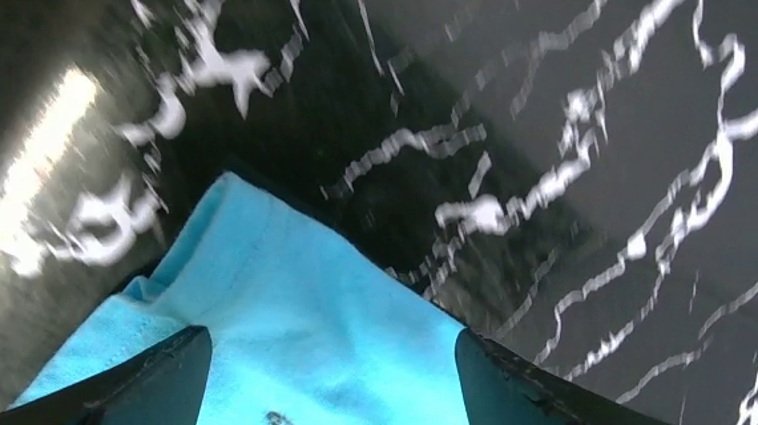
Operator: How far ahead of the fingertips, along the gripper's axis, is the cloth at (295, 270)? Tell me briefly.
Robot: Estimated 1.2 centimeters.
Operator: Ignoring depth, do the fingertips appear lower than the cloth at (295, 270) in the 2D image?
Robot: Yes.
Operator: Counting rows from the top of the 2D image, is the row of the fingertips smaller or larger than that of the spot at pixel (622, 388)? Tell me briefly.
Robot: The row number is smaller for the fingertips.
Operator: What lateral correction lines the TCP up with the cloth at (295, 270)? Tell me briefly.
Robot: 0.9 centimeters left.
